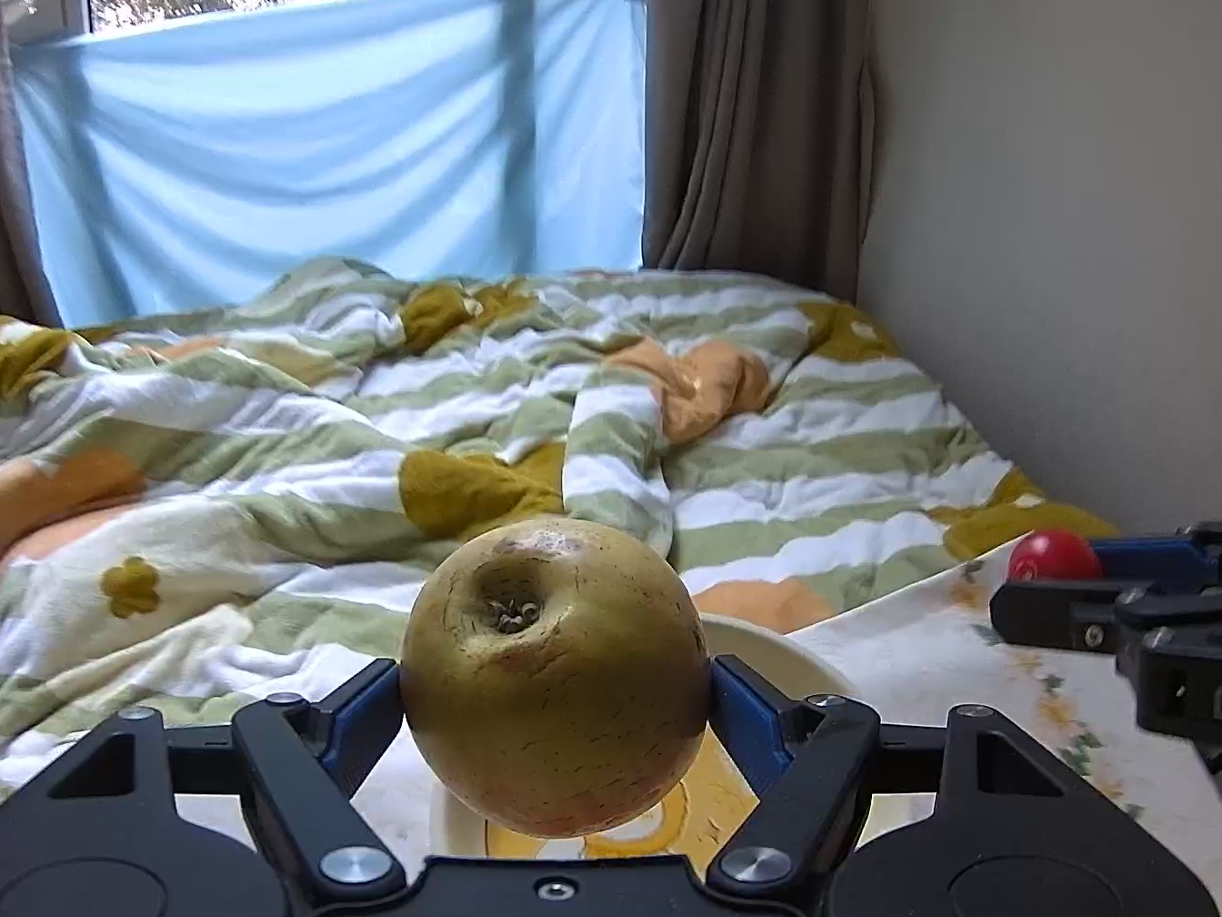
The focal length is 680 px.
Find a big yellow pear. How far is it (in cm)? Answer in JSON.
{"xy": [553, 666], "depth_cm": 11.3}
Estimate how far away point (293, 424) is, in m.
0.77
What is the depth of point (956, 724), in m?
0.09
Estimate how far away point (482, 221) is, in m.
1.32
